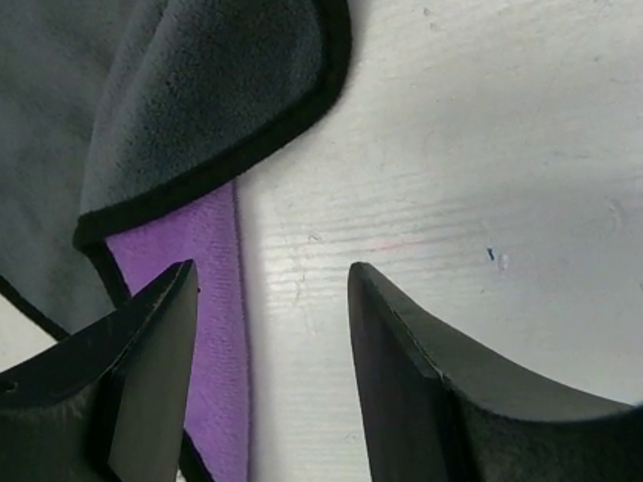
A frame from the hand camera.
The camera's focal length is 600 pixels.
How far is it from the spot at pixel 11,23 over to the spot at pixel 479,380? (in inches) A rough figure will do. roughly 10 inches
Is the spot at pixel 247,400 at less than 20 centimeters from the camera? no
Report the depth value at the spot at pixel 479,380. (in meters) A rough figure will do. roughly 0.08 meters
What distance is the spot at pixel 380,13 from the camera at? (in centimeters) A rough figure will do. roughly 18 centimeters
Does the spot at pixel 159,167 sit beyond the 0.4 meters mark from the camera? no
